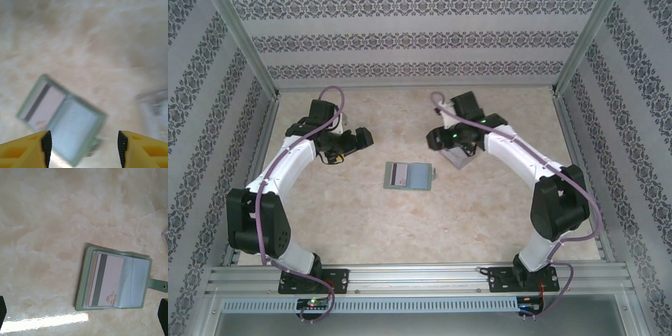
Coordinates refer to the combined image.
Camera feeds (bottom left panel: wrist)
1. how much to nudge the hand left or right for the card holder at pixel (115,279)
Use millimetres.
My estimate is 58 millimetres right.
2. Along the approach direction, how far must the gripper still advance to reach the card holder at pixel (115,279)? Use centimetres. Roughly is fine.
Approximately 15 centimetres.
